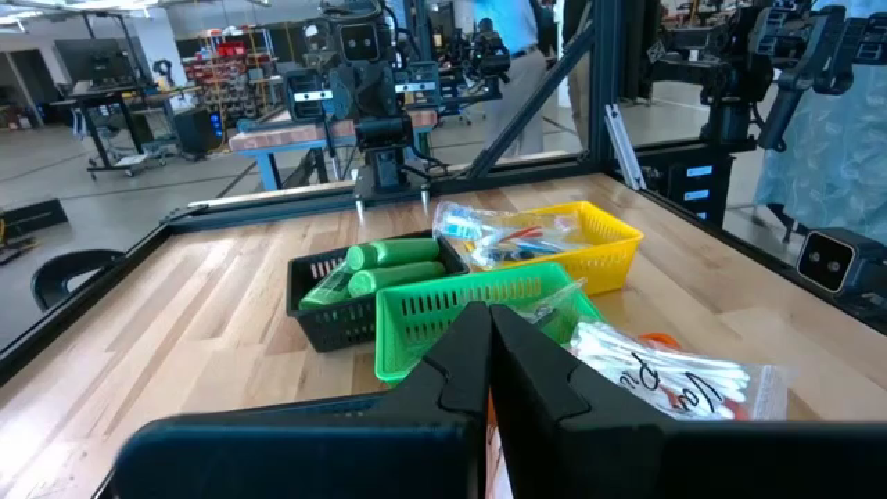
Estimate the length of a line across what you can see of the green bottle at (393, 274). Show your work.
Real size ≈ 9.0 cm
Edges: (347, 286), (440, 264)
Apparent size = √((440 - 347)² + (286 - 264)²) = 96 px
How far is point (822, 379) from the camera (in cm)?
30.6
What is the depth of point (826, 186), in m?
2.137
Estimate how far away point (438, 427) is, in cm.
3.6
